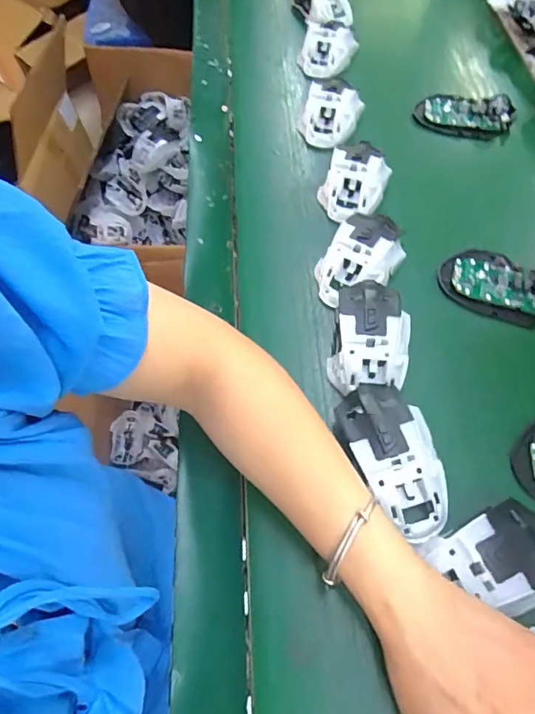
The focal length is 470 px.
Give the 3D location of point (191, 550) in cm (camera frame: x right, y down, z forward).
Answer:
(-5.6, 14.4, 36.4)

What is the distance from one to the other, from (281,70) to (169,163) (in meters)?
0.393

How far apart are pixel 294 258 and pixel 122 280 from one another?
0.242m

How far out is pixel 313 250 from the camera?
48.4 cm

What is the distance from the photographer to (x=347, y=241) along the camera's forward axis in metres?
0.448

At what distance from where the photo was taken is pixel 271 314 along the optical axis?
0.461 metres

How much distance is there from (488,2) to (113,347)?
756mm

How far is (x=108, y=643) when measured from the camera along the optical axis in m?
0.301

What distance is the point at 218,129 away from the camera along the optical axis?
58.8 cm

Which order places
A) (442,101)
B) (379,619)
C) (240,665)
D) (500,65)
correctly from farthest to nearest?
(500,65) > (442,101) > (240,665) > (379,619)

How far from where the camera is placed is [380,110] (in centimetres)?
69.8

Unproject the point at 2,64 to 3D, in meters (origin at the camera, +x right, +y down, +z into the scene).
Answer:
(-1.004, -1.111, 1.780)

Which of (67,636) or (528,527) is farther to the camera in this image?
(528,527)

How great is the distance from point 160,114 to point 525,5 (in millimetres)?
682

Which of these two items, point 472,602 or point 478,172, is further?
point 478,172

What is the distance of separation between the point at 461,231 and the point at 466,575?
596mm

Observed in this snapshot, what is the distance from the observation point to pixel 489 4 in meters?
0.657

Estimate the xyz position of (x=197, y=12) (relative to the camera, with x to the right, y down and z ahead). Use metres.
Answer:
(-0.104, -0.512, 0.686)

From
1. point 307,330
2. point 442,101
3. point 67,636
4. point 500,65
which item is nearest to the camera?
point 67,636

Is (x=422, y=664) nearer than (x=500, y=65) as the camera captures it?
Yes

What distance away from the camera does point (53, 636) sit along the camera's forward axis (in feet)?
0.796

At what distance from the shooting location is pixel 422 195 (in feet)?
2.532

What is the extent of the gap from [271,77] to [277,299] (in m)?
0.363
